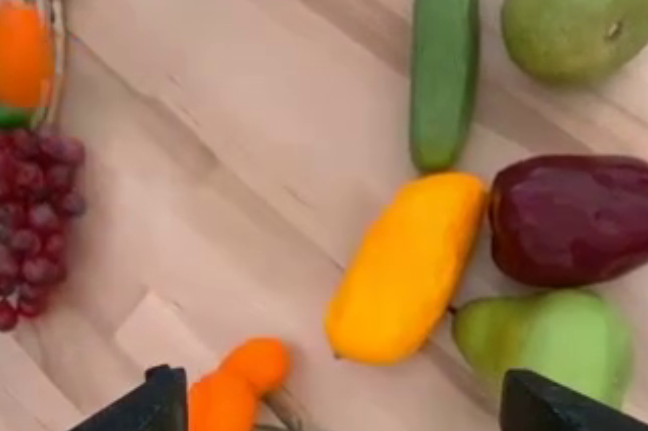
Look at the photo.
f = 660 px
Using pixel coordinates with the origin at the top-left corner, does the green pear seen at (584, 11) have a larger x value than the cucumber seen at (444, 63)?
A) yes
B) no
A
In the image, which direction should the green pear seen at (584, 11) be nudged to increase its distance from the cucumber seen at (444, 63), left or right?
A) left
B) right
B
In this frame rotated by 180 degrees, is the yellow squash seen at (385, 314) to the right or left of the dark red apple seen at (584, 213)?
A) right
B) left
A
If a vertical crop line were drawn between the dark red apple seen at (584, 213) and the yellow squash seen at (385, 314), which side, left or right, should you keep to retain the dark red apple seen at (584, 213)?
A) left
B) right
B
